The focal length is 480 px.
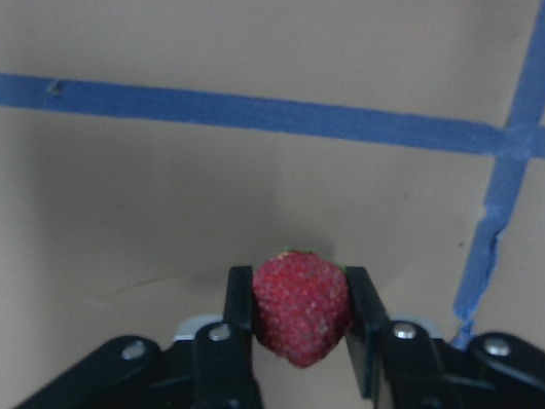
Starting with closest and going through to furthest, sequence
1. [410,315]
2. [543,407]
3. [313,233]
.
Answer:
1. [543,407]
2. [410,315]
3. [313,233]

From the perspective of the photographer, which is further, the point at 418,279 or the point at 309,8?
the point at 418,279

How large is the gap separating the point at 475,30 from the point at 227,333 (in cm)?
10.4

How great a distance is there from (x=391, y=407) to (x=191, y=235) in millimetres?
88

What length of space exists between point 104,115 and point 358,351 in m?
0.100

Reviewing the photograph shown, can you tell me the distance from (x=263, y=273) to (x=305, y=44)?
6.7 cm

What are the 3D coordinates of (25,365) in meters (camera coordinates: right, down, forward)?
(-0.093, 0.061, 0.181)

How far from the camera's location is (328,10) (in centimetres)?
13.1

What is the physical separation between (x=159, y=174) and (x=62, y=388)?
7.1 centimetres

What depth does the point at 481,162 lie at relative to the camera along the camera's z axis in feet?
0.480

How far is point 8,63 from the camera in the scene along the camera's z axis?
0.453 feet

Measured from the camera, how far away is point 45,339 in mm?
176

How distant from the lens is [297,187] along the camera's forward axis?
0.495ft

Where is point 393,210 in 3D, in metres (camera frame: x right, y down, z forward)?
(0.038, 0.002, 0.153)

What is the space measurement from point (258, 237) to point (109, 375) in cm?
6.8

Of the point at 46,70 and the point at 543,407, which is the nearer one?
the point at 543,407

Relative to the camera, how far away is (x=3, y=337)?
0.177 m

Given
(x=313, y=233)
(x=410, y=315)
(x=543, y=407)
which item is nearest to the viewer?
(x=543, y=407)

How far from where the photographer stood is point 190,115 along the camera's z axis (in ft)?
0.468

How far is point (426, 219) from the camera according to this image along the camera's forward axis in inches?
6.06

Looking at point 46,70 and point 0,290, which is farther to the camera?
point 0,290

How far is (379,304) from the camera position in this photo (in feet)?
0.429

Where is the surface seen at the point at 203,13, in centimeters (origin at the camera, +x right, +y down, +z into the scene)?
(-1.9, -5.3, 13.2)
